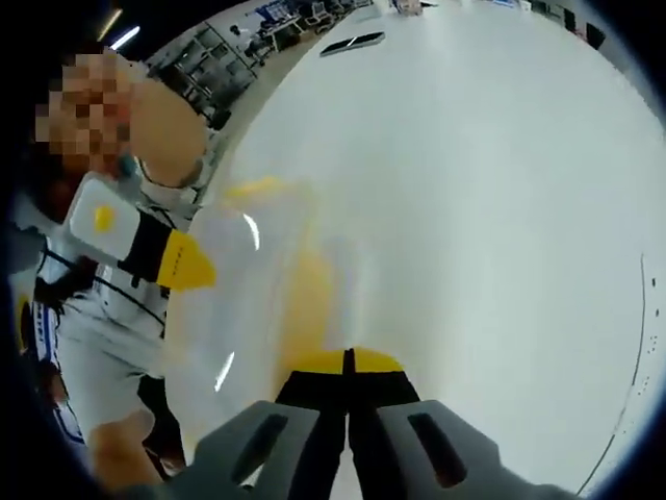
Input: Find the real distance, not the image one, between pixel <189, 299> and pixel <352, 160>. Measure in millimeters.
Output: The direct distance between pixel <189, 299> and pixel <352, 160> works out to 291 mm.
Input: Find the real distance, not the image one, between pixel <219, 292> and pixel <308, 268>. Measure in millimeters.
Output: The direct distance between pixel <219, 292> and pixel <308, 268> works out to 134 mm.
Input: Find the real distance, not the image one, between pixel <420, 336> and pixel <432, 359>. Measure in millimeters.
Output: The direct distance between pixel <420, 336> and pixel <432, 359> works out to 19 mm.
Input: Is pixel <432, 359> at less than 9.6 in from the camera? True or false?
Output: True.
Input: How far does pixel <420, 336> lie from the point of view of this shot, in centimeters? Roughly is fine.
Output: Pixel <420, 336> appears at a camera distance of 14 cm.
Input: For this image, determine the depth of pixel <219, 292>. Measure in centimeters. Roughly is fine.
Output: Pixel <219, 292> lies at roughly 23 cm from the camera.
